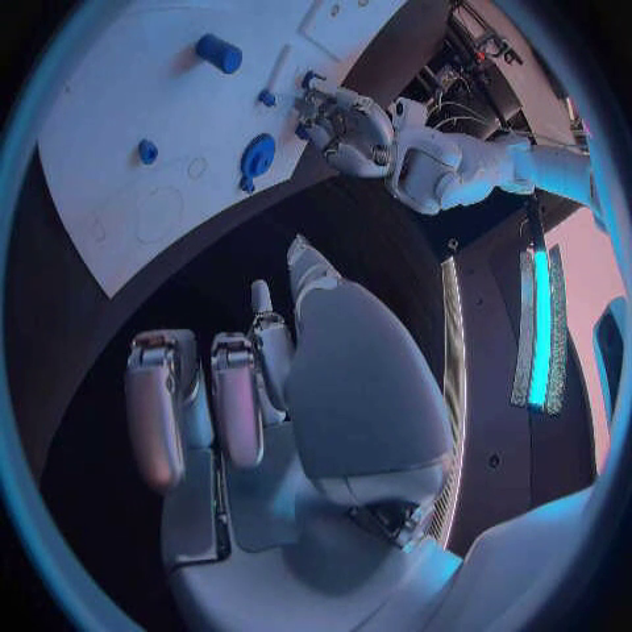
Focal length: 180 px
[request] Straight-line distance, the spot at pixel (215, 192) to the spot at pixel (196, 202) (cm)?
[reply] 3.2
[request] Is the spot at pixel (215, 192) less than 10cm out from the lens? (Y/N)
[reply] N
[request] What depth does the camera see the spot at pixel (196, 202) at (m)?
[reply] 0.187
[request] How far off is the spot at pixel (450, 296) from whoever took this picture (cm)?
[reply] 183.0
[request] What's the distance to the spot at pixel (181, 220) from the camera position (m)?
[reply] 0.182
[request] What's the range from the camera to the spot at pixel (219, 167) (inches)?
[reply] 7.0
